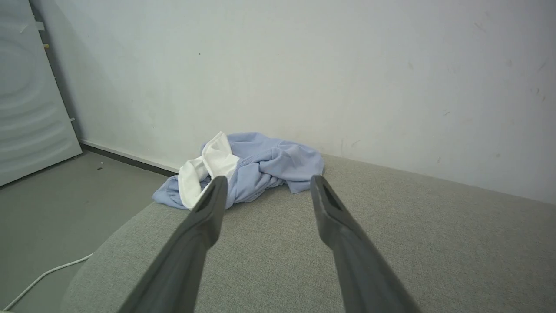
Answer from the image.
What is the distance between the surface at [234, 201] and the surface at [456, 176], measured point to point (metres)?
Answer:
0.624
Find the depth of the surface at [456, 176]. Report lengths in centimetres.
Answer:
58.8
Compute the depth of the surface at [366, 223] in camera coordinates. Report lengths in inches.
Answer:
12.5
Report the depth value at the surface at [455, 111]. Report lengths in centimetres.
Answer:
52.7
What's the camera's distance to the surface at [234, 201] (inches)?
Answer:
13.2
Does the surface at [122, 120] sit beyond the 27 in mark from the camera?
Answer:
Yes.
